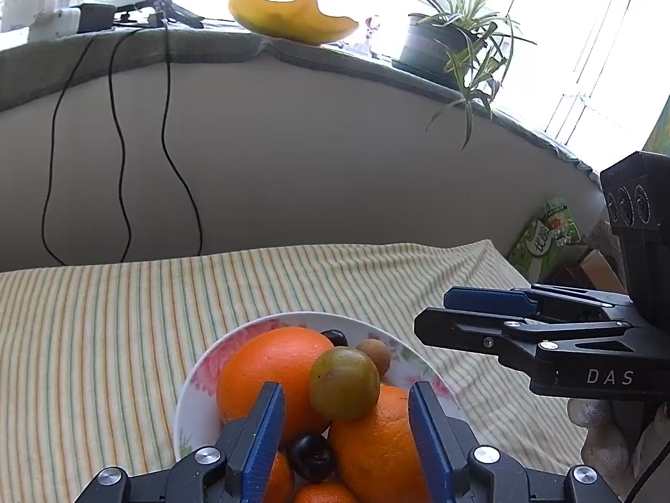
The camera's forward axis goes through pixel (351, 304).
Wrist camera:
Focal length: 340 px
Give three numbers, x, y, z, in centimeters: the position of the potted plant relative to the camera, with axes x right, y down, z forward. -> [16.3, -36.5, 37.0]
